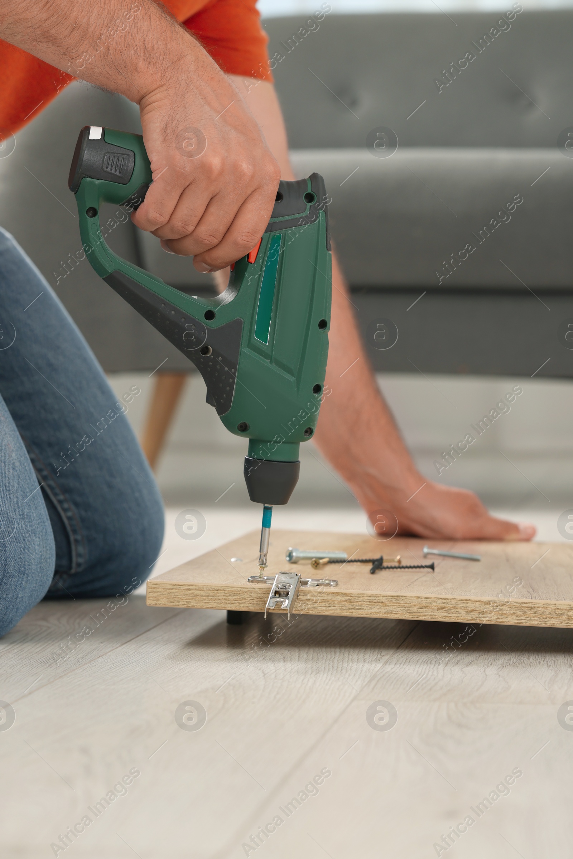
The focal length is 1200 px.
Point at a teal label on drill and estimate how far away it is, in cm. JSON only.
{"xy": [267, 290], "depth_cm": 85.1}
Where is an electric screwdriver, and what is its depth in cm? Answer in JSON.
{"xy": [240, 321], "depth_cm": 85.1}
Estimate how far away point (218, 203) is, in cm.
80.3
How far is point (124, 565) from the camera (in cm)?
102.8
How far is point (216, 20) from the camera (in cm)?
108.4
